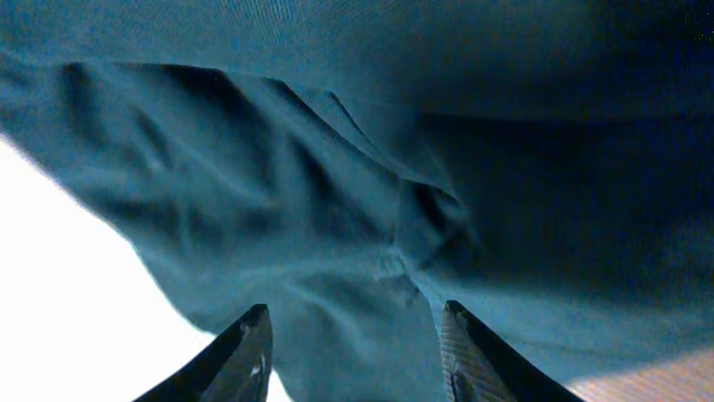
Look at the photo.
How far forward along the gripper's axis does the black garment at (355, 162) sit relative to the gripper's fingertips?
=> 6.7 centimeters
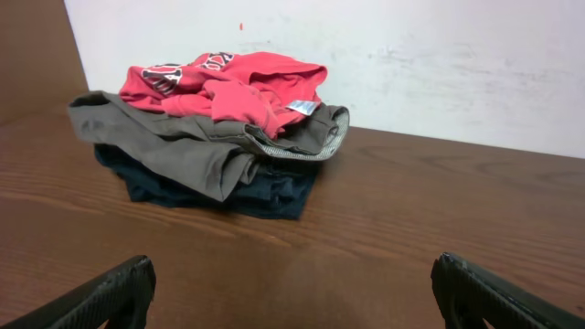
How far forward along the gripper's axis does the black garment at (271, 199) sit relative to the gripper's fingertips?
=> 20.9 centimeters
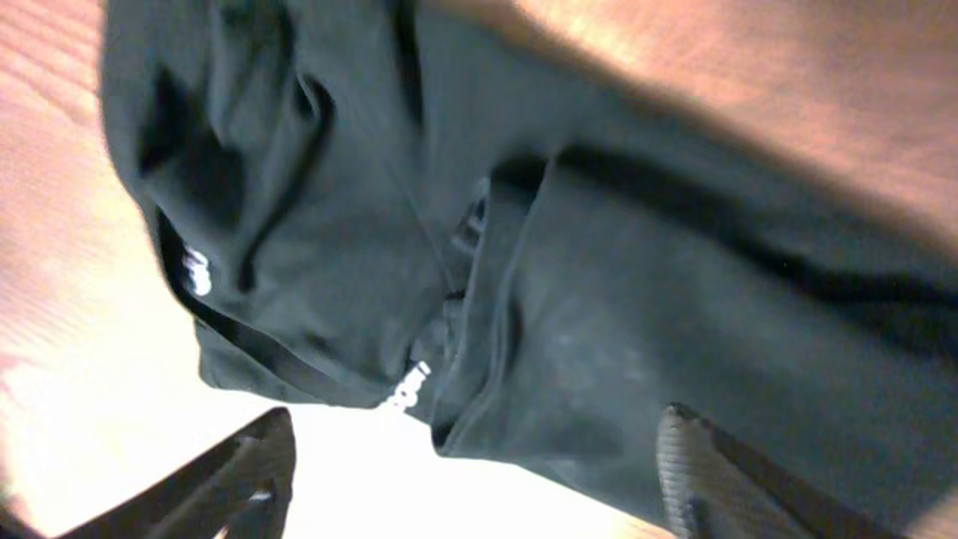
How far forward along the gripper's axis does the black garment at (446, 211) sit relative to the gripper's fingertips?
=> 11.6 centimeters
